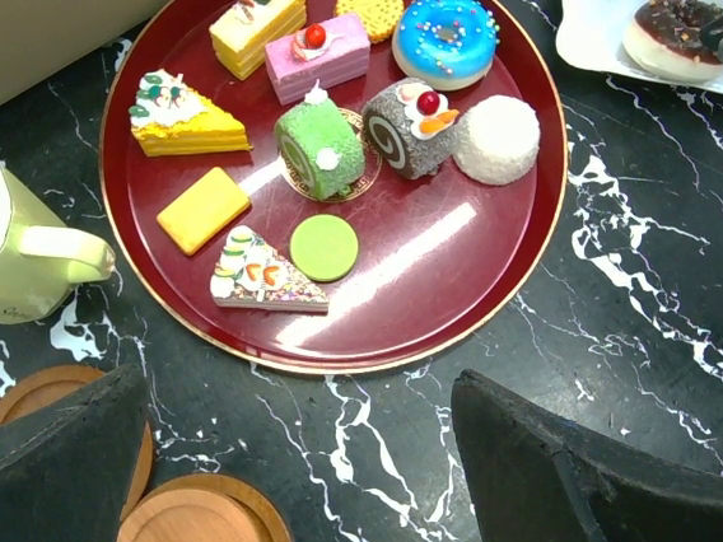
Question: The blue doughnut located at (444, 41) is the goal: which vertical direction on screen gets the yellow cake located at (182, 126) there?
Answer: up

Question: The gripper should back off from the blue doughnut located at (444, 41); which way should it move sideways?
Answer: left

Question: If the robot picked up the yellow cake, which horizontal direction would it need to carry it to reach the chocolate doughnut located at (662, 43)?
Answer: right

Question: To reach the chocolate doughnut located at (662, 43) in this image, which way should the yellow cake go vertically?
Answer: up

